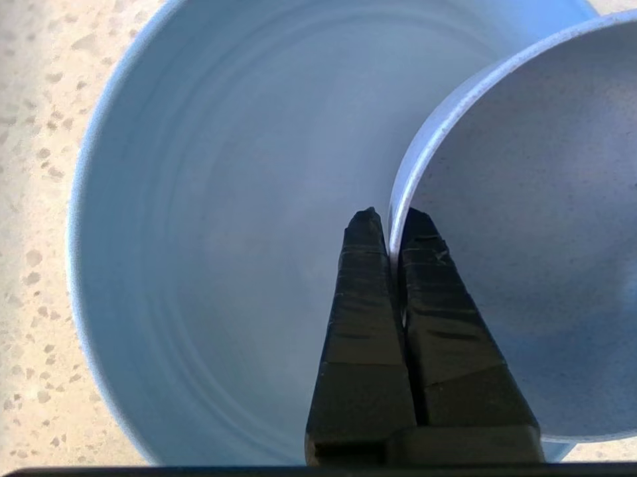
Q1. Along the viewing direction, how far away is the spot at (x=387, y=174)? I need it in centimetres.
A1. 17.4 cm

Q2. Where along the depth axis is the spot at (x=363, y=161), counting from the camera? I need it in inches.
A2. 6.8 in

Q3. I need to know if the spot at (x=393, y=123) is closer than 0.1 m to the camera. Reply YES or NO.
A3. NO

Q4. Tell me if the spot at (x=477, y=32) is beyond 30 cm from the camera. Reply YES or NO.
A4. NO

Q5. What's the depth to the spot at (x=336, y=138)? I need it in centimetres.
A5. 17.3 cm

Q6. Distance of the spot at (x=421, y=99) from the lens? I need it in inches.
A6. 6.9 in

